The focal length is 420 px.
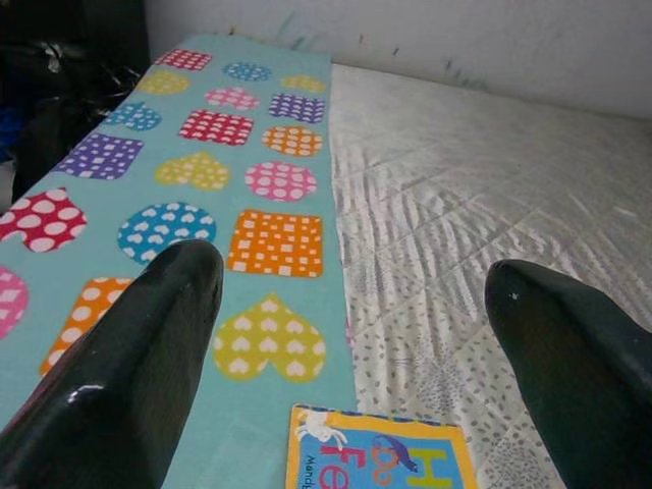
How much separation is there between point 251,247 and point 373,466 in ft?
1.057

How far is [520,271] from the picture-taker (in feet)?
0.294

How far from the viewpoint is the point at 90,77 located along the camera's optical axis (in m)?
0.954

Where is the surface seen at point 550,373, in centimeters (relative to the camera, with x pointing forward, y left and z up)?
(7.6, -4.0, -2.4)

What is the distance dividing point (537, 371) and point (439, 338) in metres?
0.460

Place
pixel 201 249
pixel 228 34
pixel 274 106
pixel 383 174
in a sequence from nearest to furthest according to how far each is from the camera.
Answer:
pixel 201 249 < pixel 383 174 < pixel 274 106 < pixel 228 34

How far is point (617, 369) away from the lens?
0.061 metres

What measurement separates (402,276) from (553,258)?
0.292 meters

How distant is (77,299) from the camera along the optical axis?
47.0 cm

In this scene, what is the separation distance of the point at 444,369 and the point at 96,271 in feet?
1.426

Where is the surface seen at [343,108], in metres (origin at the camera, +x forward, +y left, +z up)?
(1.029, -0.036, 0.333)

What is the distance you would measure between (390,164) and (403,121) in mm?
244

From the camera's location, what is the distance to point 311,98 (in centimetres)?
103.0

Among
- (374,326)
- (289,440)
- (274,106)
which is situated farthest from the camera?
(274,106)

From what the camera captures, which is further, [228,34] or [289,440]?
[228,34]

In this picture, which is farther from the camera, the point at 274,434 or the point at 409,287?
the point at 409,287

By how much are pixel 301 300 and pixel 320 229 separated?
0.148 meters

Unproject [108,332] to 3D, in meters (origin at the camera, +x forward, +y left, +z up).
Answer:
(0.063, 0.034, -0.014)

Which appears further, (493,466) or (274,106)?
(274,106)

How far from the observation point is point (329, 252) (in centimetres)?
60.3

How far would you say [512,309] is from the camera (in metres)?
0.090

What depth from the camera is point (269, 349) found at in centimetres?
46.1

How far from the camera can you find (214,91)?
95.0 cm
